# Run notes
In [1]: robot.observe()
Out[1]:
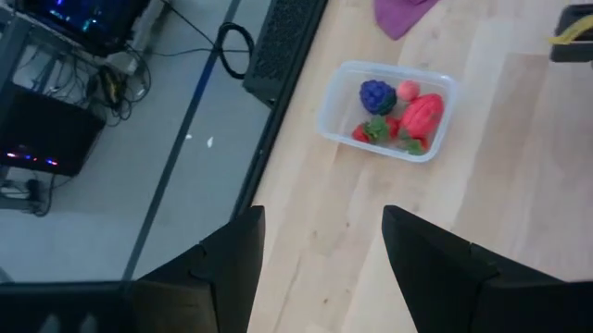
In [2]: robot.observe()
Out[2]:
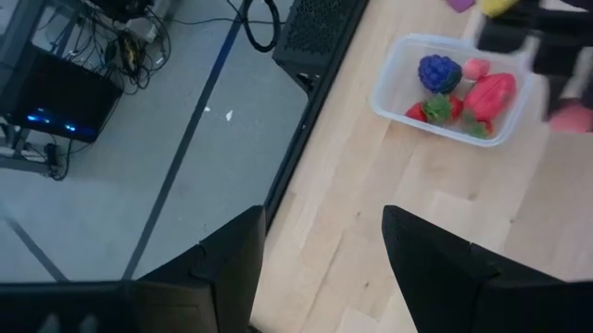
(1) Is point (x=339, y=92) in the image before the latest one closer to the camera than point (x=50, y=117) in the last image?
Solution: yes
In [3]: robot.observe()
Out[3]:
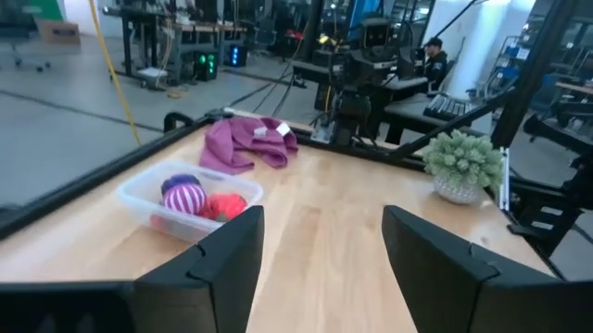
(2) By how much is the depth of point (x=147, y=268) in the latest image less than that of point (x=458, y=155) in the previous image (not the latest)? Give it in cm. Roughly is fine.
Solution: 5 cm
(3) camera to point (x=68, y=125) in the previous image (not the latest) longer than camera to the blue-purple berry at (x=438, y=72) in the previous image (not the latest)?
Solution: yes
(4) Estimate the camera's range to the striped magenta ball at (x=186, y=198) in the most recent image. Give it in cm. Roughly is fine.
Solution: 38 cm
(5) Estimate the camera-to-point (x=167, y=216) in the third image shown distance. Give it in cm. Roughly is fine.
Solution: 36 cm
